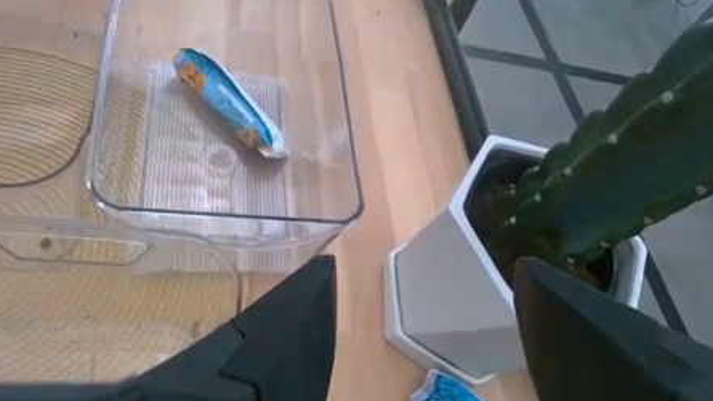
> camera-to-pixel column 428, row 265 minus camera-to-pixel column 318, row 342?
9.6 inches.
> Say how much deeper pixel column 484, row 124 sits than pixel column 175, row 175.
5.0 inches.
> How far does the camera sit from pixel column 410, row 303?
14.5 inches.
